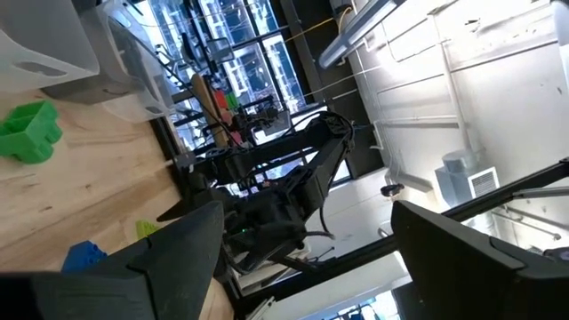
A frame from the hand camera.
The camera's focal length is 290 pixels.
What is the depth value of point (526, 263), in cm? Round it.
I'd say 6 centimeters.

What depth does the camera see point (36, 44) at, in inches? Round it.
13 inches or so.

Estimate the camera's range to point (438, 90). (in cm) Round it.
Estimated at 333 centimeters.

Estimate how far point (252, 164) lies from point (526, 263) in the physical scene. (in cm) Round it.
My estimate is 64 centimeters.

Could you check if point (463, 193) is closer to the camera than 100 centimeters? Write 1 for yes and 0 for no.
0

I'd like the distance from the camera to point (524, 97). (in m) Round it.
The camera is 2.39 meters from point (524, 97).

